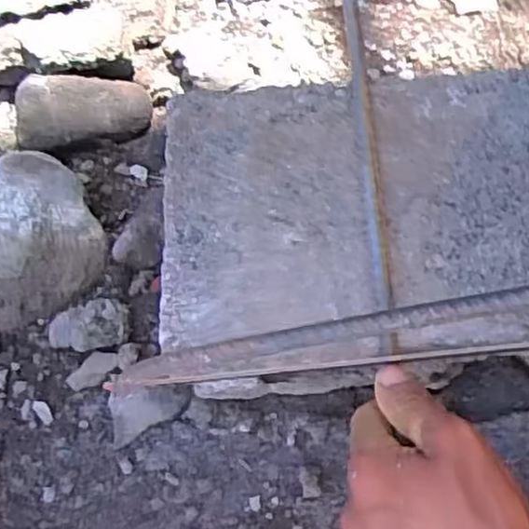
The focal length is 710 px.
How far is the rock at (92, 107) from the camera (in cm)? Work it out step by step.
Opposite edges: (15, 112), (153, 112)
True size ≈ 11.4 cm
Size in the image = 153 - 15 = 138 px
Distance from the camera = focal length * true size / size in the image = 710 * 11.4 / 138 = 58.7 cm
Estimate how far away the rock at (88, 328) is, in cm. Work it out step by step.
Opposite edges: (47, 331), (128, 317)
True size ≈ 6.0 cm
Size in the image = sqrt((128 - 47)^2 + (331 - 317)^2) = 82 px
Distance from the camera = focal length * true size / size in the image = 710 * 6.0 / 82 = 52.0 cm
